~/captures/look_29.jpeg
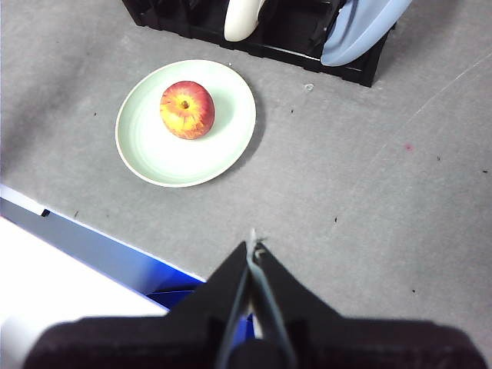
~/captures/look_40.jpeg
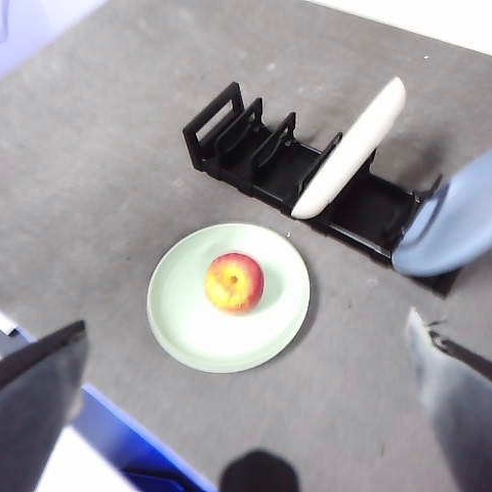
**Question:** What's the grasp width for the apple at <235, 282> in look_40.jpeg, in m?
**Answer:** 0.067 metres

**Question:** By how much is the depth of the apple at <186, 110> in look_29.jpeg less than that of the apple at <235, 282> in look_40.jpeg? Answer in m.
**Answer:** 0.092 metres

